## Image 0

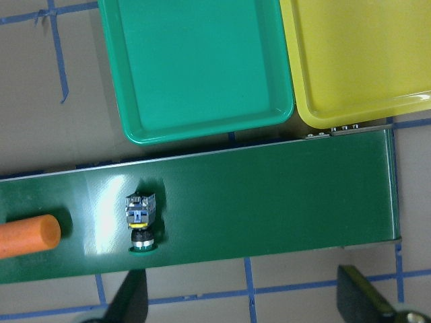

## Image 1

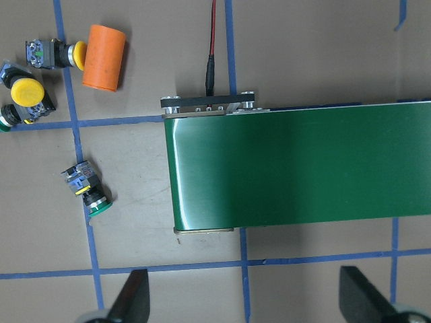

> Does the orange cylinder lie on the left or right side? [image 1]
Left
